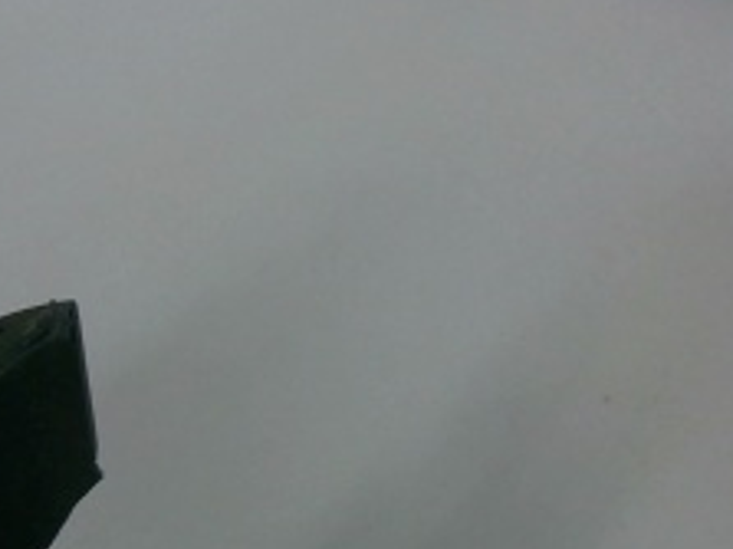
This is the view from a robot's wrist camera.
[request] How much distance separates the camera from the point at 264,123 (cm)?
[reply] 25.8
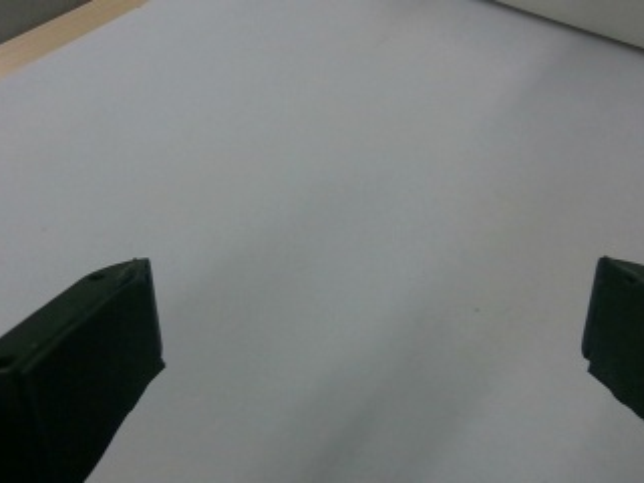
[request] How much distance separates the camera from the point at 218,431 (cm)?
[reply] 16.7
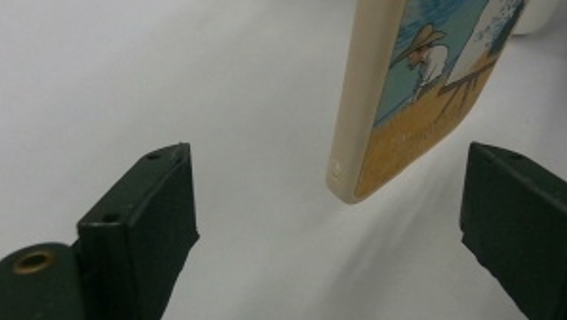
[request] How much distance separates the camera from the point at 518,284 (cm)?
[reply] 8.3
